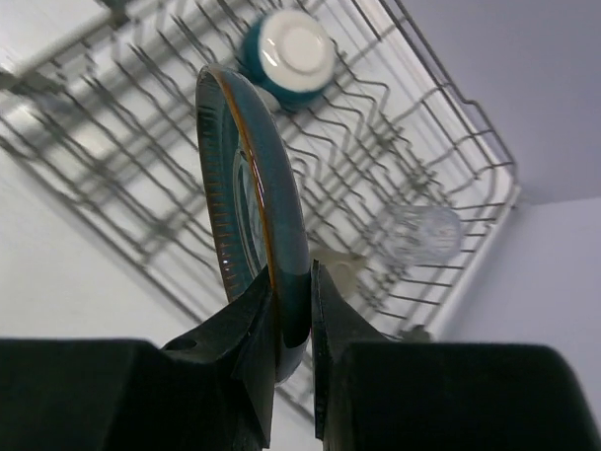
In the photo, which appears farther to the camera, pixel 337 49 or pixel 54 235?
pixel 337 49

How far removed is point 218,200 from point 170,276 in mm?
223

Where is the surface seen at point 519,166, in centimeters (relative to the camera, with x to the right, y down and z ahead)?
(36.5, -9.9, 63.2)

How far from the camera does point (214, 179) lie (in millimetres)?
219

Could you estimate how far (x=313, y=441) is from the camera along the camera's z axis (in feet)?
1.578

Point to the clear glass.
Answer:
(415, 235)

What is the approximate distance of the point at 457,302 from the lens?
59.7 centimetres

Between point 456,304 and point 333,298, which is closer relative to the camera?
point 333,298

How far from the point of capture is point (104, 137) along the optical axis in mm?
394

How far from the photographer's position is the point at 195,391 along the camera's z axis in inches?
1.94

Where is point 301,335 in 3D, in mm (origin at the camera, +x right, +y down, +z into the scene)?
(0, 35, 125)

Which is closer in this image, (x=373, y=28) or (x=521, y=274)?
(x=373, y=28)

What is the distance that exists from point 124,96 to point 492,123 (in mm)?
524

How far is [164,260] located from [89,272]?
0.071 metres

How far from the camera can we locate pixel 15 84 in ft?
0.977

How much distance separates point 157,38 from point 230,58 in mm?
80

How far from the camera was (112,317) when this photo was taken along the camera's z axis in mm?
394

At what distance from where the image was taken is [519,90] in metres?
0.529
